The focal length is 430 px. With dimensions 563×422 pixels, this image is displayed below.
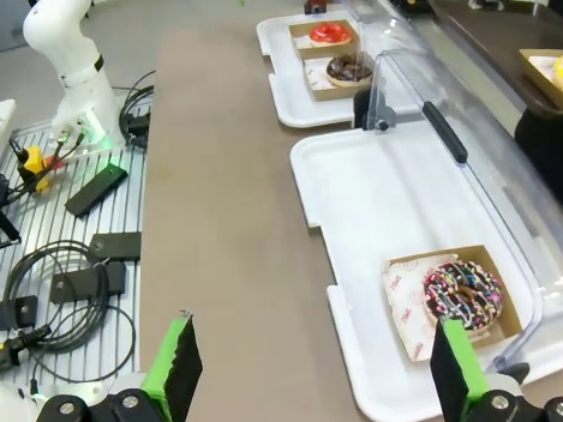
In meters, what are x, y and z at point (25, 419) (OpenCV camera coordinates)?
(-0.303, 0.244, 0.410)

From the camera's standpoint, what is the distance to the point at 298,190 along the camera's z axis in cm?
65.4

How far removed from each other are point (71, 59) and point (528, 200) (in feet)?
2.994

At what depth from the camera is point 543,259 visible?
1.068ft

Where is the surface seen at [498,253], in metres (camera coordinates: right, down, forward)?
(0.292, 0.057, 0.535)

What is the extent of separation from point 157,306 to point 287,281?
17.2 cm

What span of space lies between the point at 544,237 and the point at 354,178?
13.56 inches

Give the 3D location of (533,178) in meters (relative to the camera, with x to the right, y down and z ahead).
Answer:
(0.252, -0.033, 0.386)

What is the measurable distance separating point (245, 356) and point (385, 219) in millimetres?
266

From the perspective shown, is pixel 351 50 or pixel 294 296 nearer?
pixel 294 296

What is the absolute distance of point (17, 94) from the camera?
279.9 centimetres

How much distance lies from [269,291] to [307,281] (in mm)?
51

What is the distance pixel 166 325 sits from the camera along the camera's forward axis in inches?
20.49

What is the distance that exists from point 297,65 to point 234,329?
0.593 m

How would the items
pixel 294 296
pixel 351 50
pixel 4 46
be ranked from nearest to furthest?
pixel 294 296, pixel 351 50, pixel 4 46

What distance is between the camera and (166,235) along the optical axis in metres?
0.619

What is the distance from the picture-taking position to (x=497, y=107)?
2140 mm

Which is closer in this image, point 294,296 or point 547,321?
point 547,321

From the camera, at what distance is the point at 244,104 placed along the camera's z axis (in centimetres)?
82.0

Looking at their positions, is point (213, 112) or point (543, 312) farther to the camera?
point (213, 112)

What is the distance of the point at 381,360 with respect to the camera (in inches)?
18.03

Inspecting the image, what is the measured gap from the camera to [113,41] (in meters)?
3.054

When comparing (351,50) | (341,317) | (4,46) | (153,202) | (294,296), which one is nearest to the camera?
(341,317)
